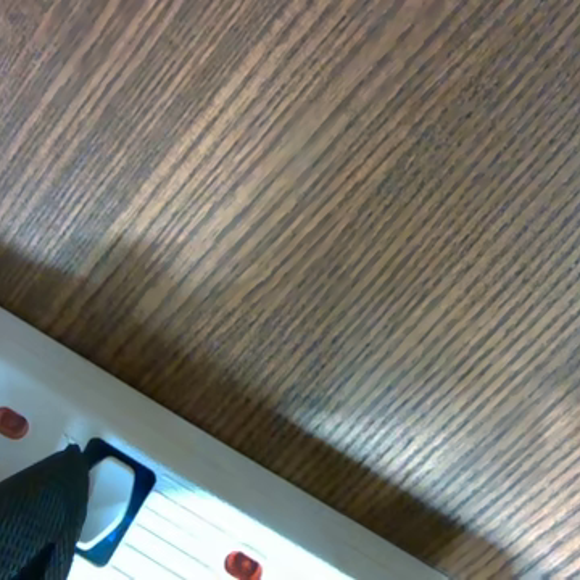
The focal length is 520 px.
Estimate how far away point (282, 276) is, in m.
0.11
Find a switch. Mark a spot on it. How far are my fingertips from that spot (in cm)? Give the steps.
Where the fingertips would meet: at (338, 480), depth ≈ 9.5 cm
Switch: at (110, 493), depth ≈ 10.2 cm
Forward = object depth - fingertip depth = 10.2 - 9.5 = 0.7 cm
Right of the fingertips ≈ -4.5 cm
Down from the fingertips ≈ 0.6 cm
Straight-line distance = sqrt(forward^2 + right^2 + down^2) = sqrt(0.7^2 + (-4.5)^2 + 0.6^2) = 4.6 cm
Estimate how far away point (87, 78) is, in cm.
11.1
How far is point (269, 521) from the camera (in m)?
0.10
